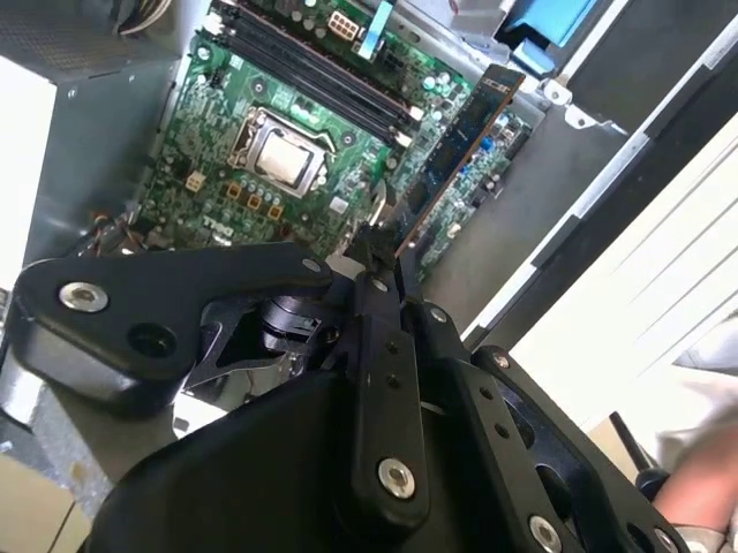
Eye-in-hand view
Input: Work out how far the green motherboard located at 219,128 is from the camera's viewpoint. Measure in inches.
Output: 14 in
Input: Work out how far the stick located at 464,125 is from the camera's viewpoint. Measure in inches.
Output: 6 in
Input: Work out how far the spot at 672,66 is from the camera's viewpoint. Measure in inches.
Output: 8 in
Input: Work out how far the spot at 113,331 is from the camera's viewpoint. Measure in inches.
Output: 3 in
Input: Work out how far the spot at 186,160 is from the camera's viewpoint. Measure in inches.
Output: 14 in
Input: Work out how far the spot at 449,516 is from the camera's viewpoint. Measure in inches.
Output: 3 in
